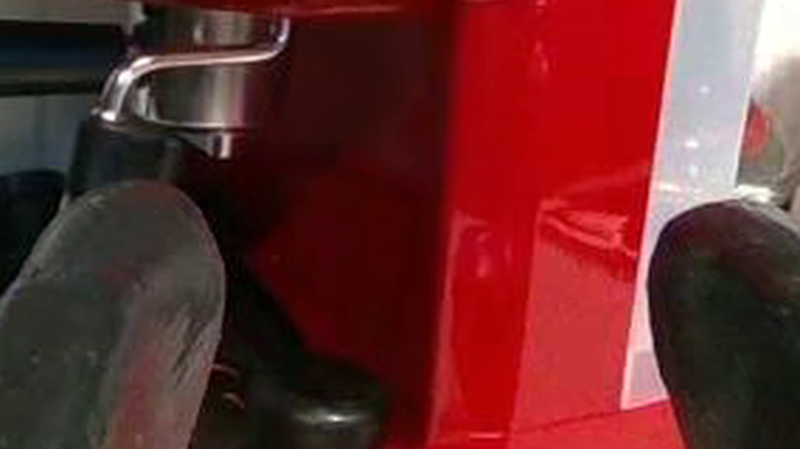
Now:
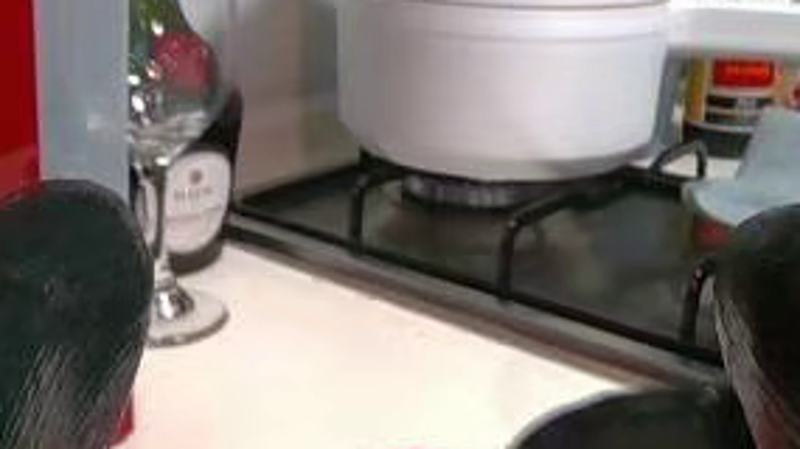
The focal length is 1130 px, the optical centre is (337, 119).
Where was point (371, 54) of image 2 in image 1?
out of view
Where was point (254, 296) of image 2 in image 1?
hidden
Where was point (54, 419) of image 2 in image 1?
on the gripper
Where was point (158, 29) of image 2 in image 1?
hidden
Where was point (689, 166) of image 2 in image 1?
out of view
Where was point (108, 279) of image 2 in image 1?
on the gripper
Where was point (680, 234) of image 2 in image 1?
out of view
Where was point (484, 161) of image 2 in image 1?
out of view
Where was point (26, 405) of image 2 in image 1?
on the gripper
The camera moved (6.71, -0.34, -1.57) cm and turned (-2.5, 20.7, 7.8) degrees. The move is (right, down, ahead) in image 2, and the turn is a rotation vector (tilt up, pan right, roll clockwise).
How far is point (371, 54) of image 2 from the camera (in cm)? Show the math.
Same point in image 1: out of view, so can't triangulate
Depth by eye ≈ 63.2 cm
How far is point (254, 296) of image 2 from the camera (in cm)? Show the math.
Same point in image 1: hidden, so can't triangulate
Depth by eye ≈ 57.6 cm
